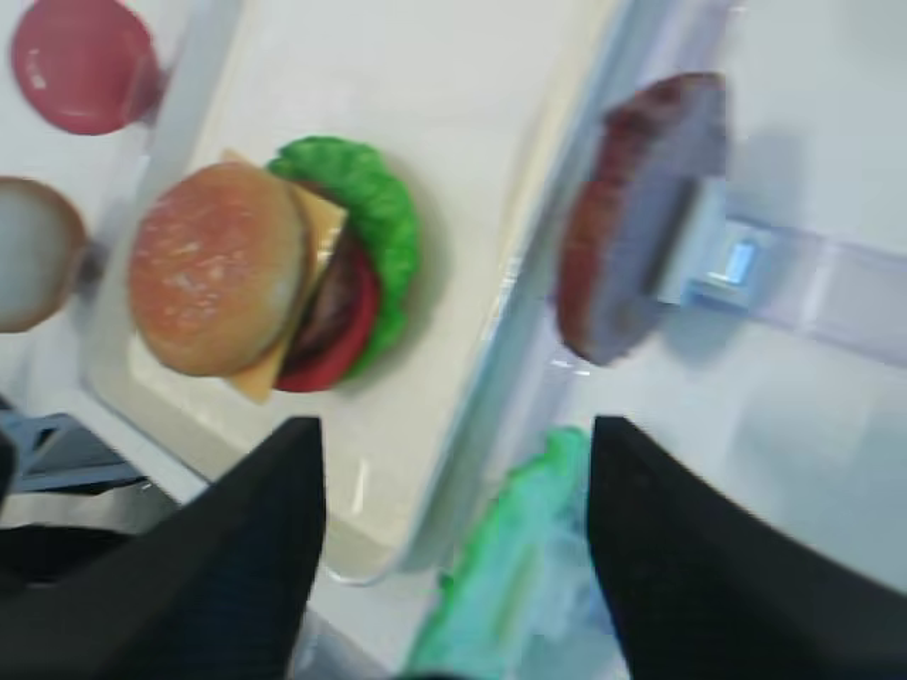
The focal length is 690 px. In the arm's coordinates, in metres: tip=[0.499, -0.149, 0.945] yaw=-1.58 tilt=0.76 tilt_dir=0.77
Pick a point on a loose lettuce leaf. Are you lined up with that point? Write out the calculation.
Loose lettuce leaf: pixel (510, 568)
Where the gripper would land if it went straight down: (691, 436)
Gap right in the picture ~ -0.040 m
Gap up in the picture ~ -0.039 m
Picture right, in the arm's axes = (cos(yaw), sin(yaw)) = (cos(-1.58), sin(-1.58)) = (-0.009, -1.000)
Picture up, in the arm's axes = (-sin(yaw), cos(yaw)) = (1.000, -0.009)
Move = gap right * picture right + gap up * picture up = -0.040 * (-0.009, -1.000) + (-0.039) * (1.000, -0.009) = (-0.039, 0.040) m
Goal = tip + move = (0.499, -0.149) + (-0.039, 0.040) = (0.460, -0.109) m
Distance to move = sqrt((-0.039)**2 + 0.040**2) = 0.056 m
Lined up (within 0.02 m)? 0.056 >= 0.02, so no
